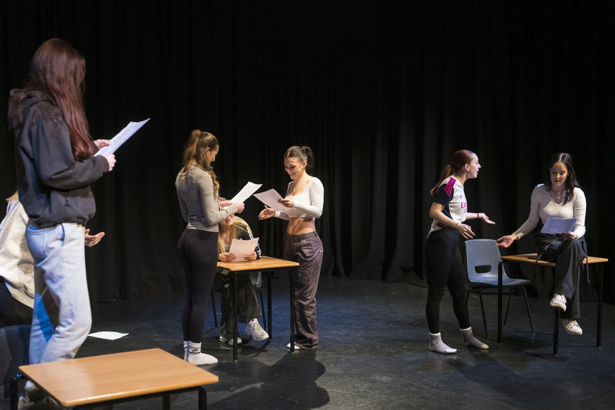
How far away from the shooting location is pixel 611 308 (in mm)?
5977

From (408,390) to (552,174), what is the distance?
2203 millimetres

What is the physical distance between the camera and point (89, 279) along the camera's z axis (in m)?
6.39

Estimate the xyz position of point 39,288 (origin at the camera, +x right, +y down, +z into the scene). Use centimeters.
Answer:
(-100, 31, 212)

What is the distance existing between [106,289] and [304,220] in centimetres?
316

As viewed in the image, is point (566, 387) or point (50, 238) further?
point (566, 387)

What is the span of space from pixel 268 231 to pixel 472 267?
395 centimetres

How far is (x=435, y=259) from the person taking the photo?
428cm

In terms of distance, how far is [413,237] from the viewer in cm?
775

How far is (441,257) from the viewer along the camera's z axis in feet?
14.0

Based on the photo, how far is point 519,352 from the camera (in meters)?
4.40

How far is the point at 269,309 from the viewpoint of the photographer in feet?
15.5

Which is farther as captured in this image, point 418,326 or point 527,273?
point 527,273

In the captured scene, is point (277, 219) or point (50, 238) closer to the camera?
point (50, 238)

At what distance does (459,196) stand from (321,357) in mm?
1598

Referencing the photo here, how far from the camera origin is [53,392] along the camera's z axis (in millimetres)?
1584

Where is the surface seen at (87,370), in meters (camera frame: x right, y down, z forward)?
(-0.69, 0.52, 1.79)

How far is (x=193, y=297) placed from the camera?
3975 millimetres

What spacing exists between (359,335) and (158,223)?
333cm

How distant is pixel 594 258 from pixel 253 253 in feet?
8.92

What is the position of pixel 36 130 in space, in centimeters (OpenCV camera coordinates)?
(-96, -26, 203)

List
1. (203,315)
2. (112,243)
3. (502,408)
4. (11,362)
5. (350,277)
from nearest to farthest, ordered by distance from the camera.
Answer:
(11,362) < (502,408) < (203,315) < (112,243) < (350,277)

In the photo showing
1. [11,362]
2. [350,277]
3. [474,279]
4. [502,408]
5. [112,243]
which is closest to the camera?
[11,362]
